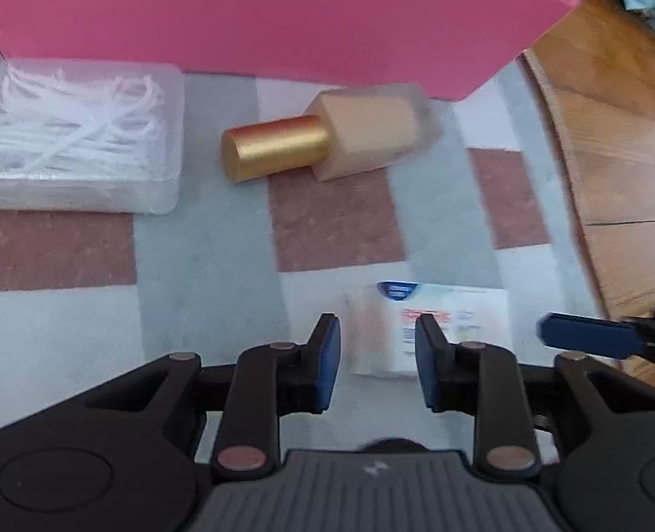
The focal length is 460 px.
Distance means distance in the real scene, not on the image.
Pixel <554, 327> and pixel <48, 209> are 24.6 centimetres apart.
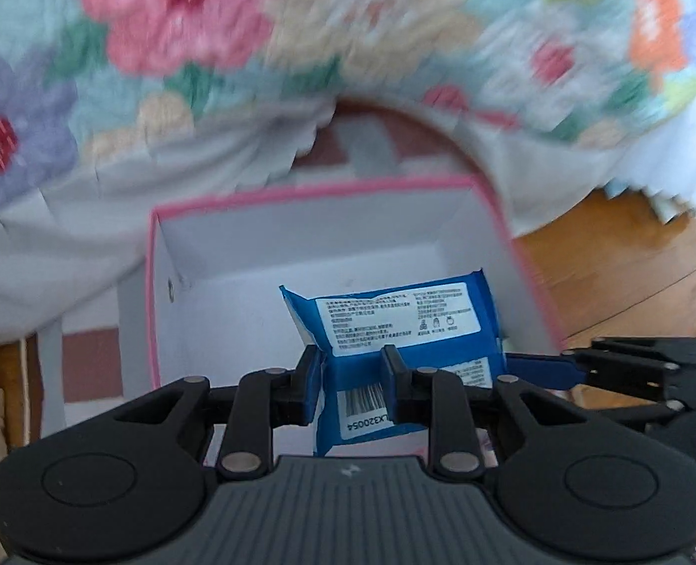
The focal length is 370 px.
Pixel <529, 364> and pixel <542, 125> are 25.1 centimetres apart.
